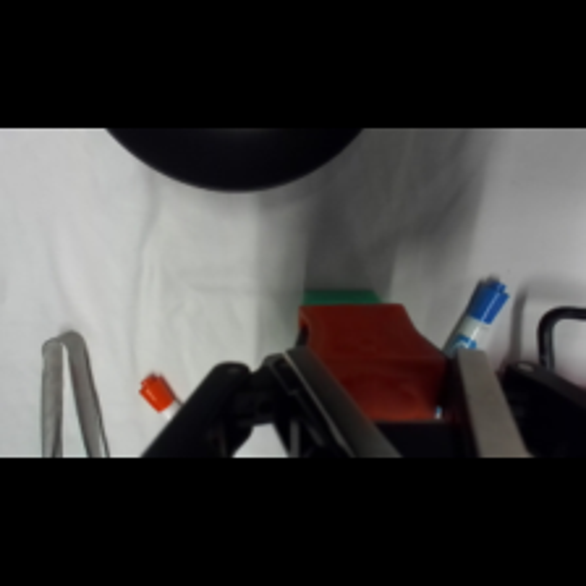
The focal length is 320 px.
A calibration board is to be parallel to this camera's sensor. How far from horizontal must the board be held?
15°
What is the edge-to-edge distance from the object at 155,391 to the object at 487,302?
9in
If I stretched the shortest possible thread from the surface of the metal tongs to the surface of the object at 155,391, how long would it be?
2in
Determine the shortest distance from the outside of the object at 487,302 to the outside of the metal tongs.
12in
